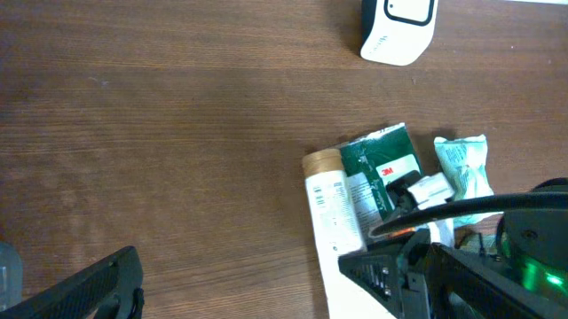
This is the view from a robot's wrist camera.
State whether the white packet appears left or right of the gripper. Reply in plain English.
To line up with the white packet, the gripper must shift right.
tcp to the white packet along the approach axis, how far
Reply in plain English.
To be level with the white packet, the gripper must still advance 27.7 cm.
